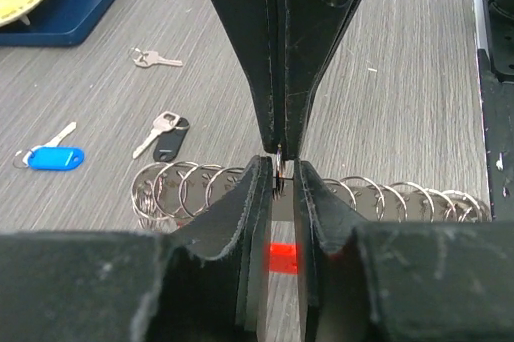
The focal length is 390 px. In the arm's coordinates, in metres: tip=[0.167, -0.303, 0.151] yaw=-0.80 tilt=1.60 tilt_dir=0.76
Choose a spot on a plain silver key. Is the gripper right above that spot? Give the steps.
Plain silver key: at (166, 121)
Where the gripper would land: (282, 167)
Gap right in the picture ≈ -0.122 m
Gap up in the picture ≈ 0.147 m
Picture right, in the arm's axes = (cos(yaw), sin(yaw)) = (cos(-0.80), sin(-0.80)) = (0.697, -0.717)
Picture up, in the arm's axes = (-sin(yaw), cos(yaw)) = (0.717, 0.697)
Move = gap right × picture right + gap up × picture up = -0.122 × (0.697, -0.717) + 0.147 × (0.717, 0.697) = (0.020, 0.190) m
Target = tip + move = (0.167, -0.303) + (0.020, 0.190) = (0.187, -0.113) m
Length of the move = √(0.020² + 0.190²) = 0.191 m
Lined up (within 0.02 m)? 0.191 ≥ 0.02, so no
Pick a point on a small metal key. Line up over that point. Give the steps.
Small metal key: at (148, 57)
Where the gripper would land: (282, 167)
Gap right in the picture ≈ -0.159 m
Gap up in the picture ≈ 0.240 m
Picture right, in the arm's axes = (cos(yaw), sin(yaw)) = (cos(-0.80), sin(-0.80)) = (0.697, -0.717)
Picture up, in the arm's axes = (-sin(yaw), cos(yaw)) = (0.717, 0.697)
Move = gap right × picture right + gap up × picture up = -0.159 × (0.697, -0.717) + 0.240 × (0.717, 0.697) = (0.061, 0.281) m
Target = tip + move = (0.167, -0.303) + (0.061, 0.281) = (0.228, -0.022) m
Length of the move = √(0.061² + 0.281²) = 0.288 m
Lined up before moving (within 0.02 m)? 0.288 ≥ 0.02, so no
